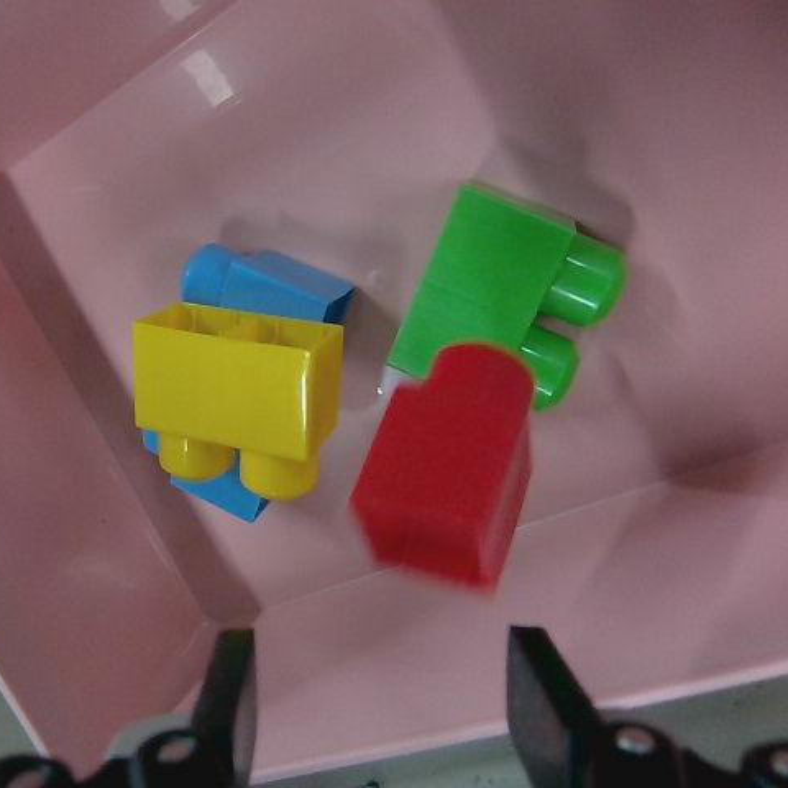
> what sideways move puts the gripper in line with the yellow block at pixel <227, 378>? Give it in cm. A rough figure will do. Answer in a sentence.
To line the gripper up with the yellow block at pixel <227, 378>, it needs to move 4 centimetres left.
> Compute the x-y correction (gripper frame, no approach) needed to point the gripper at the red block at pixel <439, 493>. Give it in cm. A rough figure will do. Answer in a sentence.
The alignment correction needed for the red block at pixel <439, 493> in the gripper's frame is 2 centimetres right and 3 centimetres up.
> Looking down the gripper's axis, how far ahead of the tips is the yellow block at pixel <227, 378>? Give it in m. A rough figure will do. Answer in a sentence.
The forward distance from the fingertips along the gripper's pointing direction to the yellow block at pixel <227, 378> is 0.09 metres.
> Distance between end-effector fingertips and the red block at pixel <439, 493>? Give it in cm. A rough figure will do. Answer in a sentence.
The red block at pixel <439, 493> is located 5 centimetres from the end effector's fingertips.
